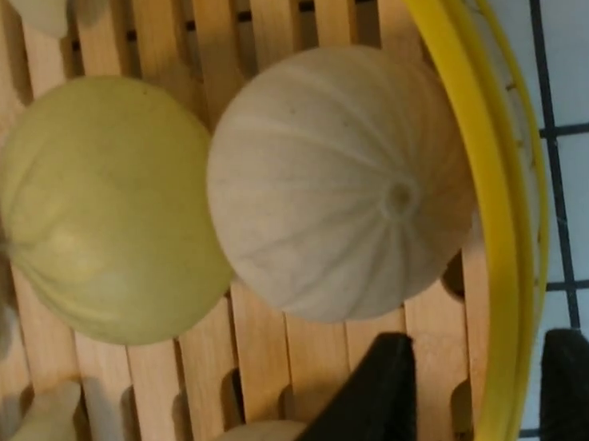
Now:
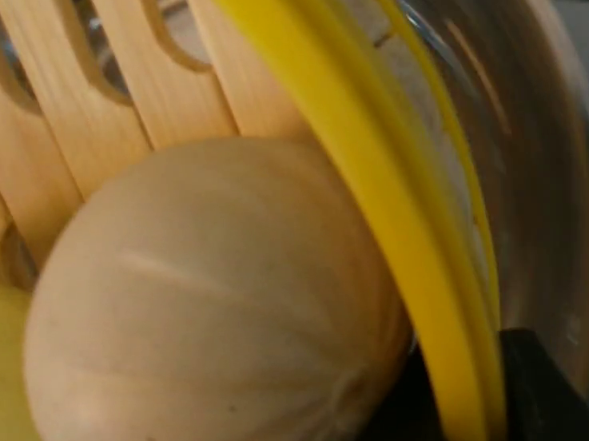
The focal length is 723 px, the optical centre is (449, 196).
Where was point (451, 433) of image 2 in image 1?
on the gripper
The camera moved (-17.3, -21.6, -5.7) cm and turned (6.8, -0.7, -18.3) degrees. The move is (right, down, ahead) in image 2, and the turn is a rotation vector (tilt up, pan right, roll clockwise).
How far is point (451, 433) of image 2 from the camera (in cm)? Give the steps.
Match in image 1: it moves with the camera, so can't triangulate
Depth: about 7.8 cm
